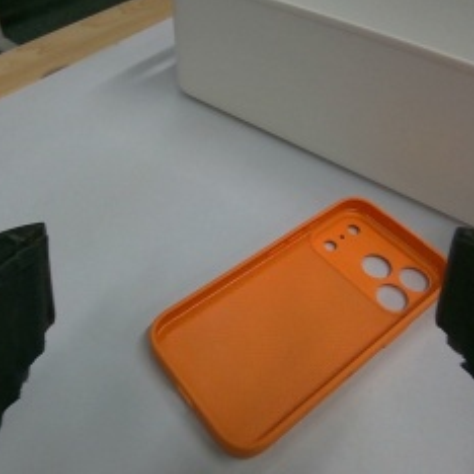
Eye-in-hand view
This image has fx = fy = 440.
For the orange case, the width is 7.6 cm.
